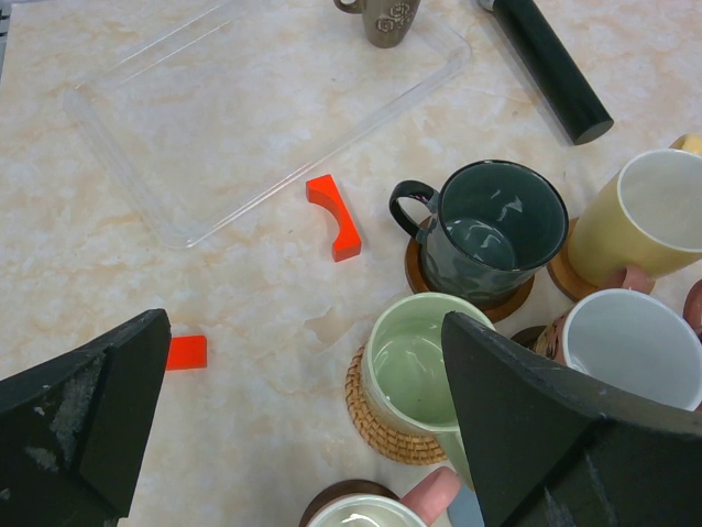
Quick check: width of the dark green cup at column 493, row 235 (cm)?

11

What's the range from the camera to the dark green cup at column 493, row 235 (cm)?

41

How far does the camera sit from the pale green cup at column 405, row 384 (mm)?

373

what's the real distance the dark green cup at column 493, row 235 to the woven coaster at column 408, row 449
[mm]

194

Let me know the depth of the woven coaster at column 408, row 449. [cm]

36

